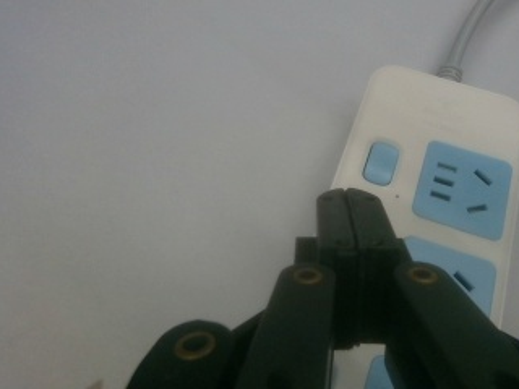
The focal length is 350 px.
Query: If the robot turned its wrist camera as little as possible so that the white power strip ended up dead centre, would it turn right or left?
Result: Right
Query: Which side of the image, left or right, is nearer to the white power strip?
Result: Right
